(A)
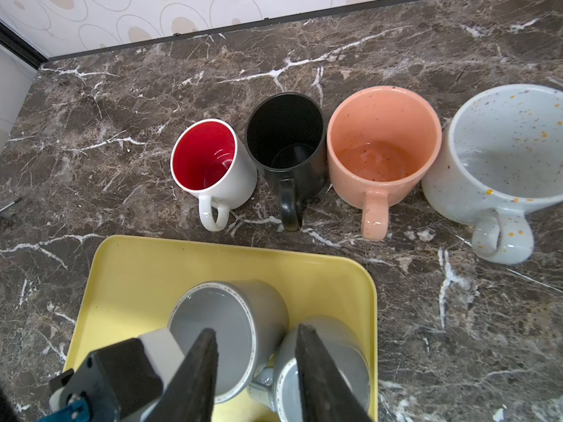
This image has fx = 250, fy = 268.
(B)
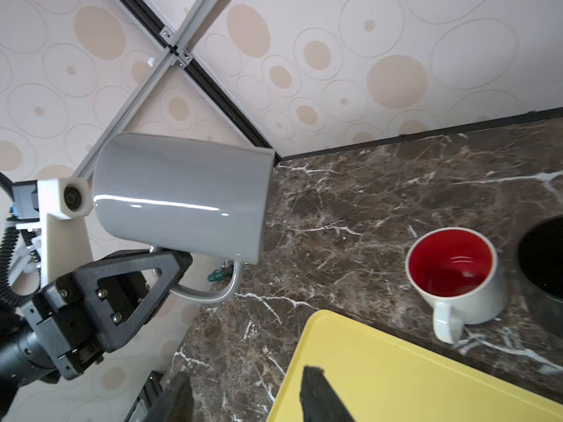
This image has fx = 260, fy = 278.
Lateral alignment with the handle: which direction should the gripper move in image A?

Right

